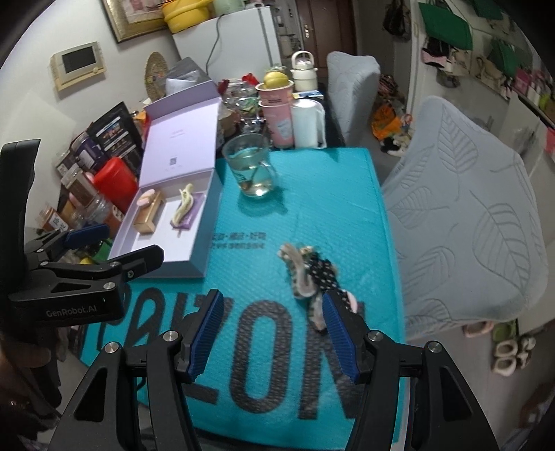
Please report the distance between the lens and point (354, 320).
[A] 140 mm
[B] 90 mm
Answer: [B]
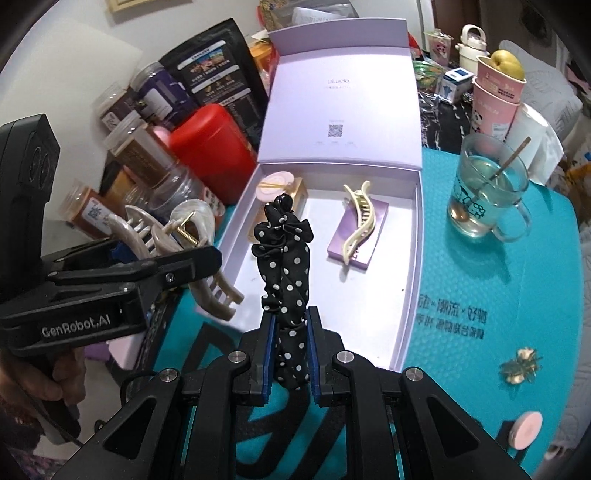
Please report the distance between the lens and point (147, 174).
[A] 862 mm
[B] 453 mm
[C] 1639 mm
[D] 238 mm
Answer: [D]
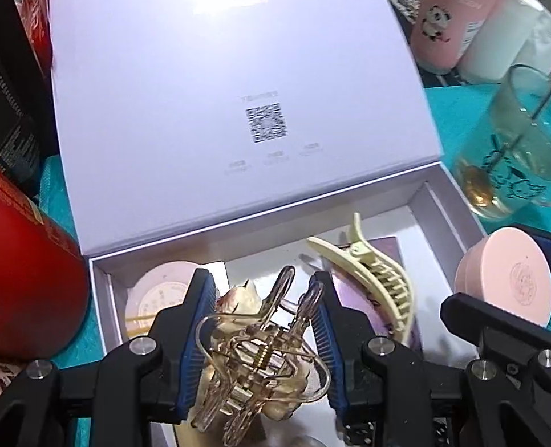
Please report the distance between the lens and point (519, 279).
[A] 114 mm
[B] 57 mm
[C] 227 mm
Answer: [A]
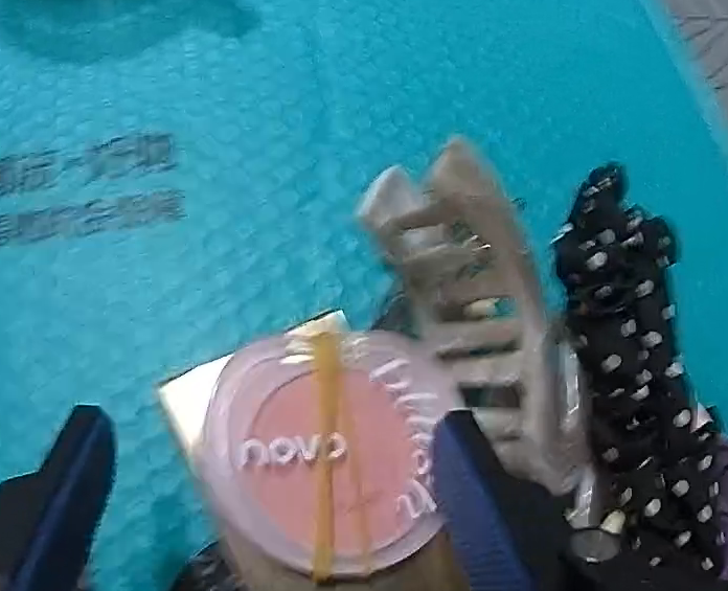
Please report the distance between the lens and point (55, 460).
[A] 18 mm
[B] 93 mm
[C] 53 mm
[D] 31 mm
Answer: [B]
